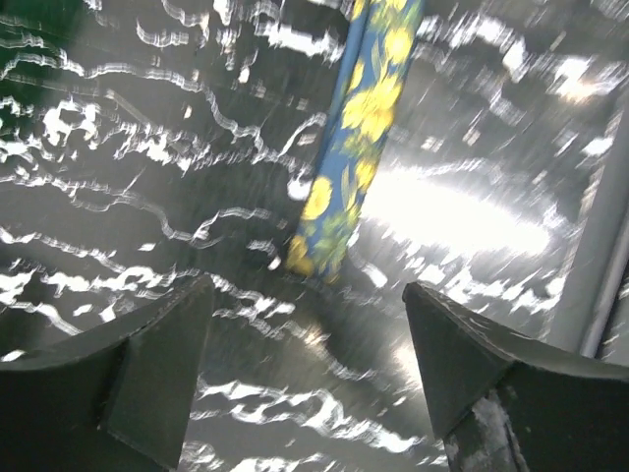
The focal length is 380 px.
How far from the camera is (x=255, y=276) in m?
0.277

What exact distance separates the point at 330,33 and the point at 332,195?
12.3 centimetres

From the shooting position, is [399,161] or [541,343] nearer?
[541,343]

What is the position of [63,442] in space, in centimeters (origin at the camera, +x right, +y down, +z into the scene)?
(-4.1, 3.3, 6.2)

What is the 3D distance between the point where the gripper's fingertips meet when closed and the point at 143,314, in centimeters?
6.5

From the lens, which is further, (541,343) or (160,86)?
(160,86)

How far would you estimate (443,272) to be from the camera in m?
0.270

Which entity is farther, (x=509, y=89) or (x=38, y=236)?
(x=38, y=236)

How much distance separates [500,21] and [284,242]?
0.216 m

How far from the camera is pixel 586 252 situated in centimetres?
26.5

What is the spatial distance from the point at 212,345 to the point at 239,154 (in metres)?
0.140

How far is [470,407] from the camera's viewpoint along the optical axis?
3.52 inches

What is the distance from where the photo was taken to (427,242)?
271 mm

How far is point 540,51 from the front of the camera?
10.37 inches

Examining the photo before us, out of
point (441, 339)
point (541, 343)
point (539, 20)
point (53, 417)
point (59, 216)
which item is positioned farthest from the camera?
point (59, 216)

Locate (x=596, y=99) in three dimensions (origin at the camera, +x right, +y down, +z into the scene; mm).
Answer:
(194, -97, 262)

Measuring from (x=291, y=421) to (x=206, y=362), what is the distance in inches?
2.97

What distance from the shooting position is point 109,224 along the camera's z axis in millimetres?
283

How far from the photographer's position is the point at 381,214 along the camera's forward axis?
0.891ft

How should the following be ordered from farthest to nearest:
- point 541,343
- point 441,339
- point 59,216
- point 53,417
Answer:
point 59,216 > point 441,339 > point 541,343 > point 53,417

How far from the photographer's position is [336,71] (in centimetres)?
27.1

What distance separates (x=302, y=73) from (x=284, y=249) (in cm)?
12.6

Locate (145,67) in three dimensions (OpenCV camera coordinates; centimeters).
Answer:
(-12.4, -12.6, 27.8)

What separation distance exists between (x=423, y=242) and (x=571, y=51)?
0.167m

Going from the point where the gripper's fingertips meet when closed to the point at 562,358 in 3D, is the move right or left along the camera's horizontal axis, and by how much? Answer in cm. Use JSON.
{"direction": "right", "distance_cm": 5.3}

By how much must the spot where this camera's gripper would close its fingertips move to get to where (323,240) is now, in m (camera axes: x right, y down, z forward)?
(0.007, -0.019, 0.095)

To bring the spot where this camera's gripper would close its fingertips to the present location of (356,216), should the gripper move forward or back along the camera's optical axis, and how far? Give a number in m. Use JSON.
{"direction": "forward", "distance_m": 0.094}
